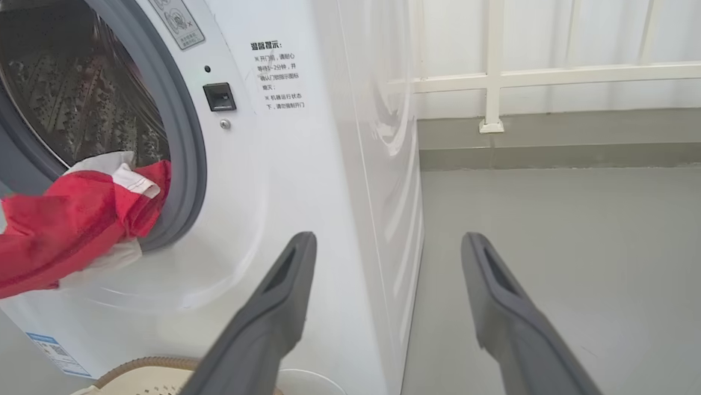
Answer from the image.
In this image, the depth of the white railing at pixel (609, 72) is roughly 86.1 centimetres.
The vector from the surface at (143, 284) to the surface at (474, 168) has a length of 82.1 centimetres.
The distance from the white railing at pixel (609, 72) to the surface at (201, 46) is 99.3 centimetres.
Taking depth into account, the surface at (575, 170) and the surface at (421, 78) are 46.9 centimetres apart.
The camera depth at the surface at (397, 169) is 46.1 centimetres.
The depth of the surface at (201, 46) is 26.8 centimetres.
Of the surface at (105, 199) and the surface at (575, 170), the one with the larger depth is the surface at (575, 170).
Of the surface at (143, 284) and the surface at (421, 78), the one farther from the camera is the surface at (421, 78).
